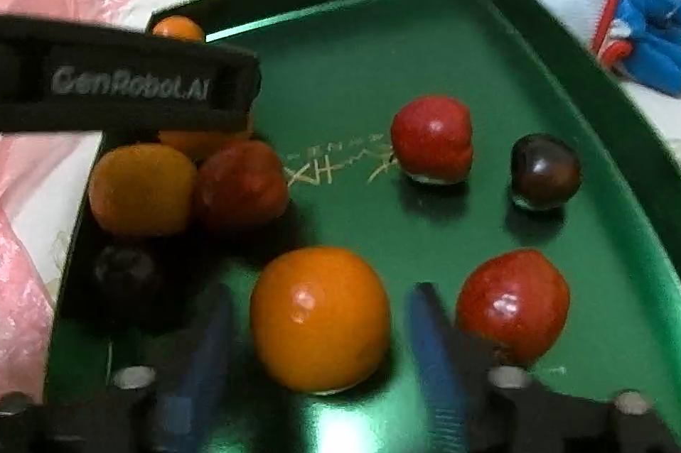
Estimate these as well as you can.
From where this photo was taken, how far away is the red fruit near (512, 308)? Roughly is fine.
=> Roughly 10 cm
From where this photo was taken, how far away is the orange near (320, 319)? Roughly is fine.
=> Roughly 10 cm
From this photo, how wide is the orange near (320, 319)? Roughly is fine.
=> Roughly 4 cm
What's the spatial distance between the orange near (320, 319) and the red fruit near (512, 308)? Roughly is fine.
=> Roughly 5 cm
